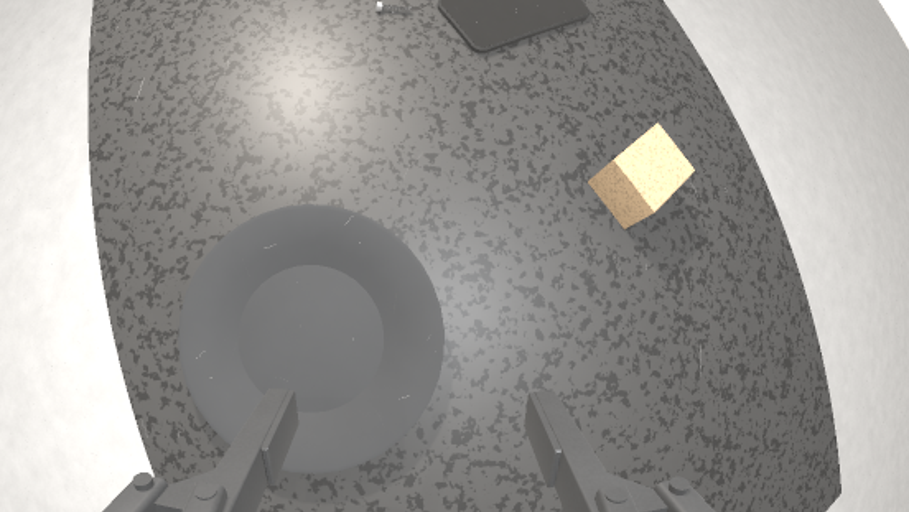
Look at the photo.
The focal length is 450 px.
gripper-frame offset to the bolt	18 mm left, 206 mm up and 297 mm forward
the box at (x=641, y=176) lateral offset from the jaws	170 mm right
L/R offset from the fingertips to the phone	93 mm right
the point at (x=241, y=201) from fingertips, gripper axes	126 mm left, 39 mm up and 209 mm forward
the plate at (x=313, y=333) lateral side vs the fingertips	Left
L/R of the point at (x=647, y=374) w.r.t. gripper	Right
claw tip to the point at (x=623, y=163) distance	266 mm
